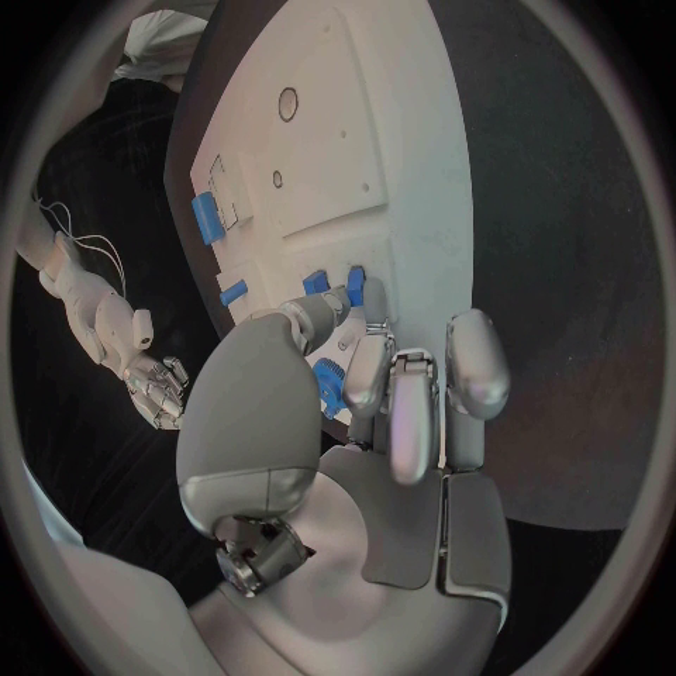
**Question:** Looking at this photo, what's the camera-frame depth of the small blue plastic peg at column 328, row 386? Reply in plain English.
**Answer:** The depth is 21.8cm.

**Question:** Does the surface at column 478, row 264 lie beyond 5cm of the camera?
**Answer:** Yes.

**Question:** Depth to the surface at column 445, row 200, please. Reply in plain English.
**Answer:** It's 8.8cm away.

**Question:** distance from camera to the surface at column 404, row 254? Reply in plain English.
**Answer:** About 11.8cm.

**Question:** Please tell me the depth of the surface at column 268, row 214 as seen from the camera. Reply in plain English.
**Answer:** It's about 17.2cm away.

